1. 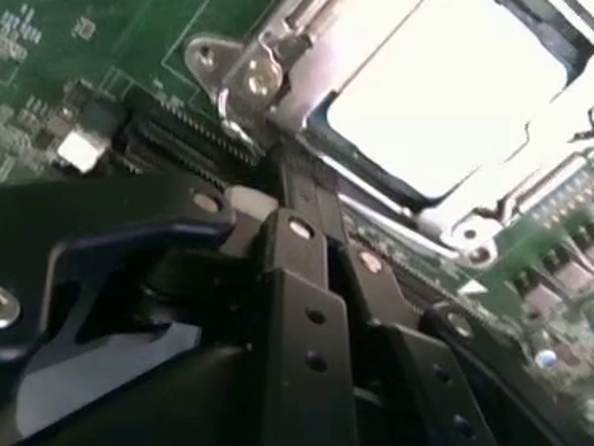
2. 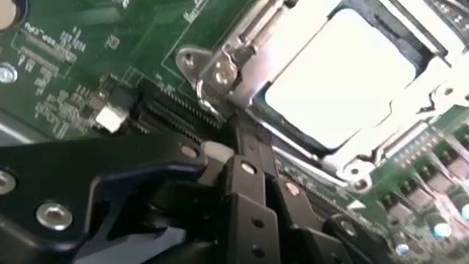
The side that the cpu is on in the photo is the right.
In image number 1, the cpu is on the right.
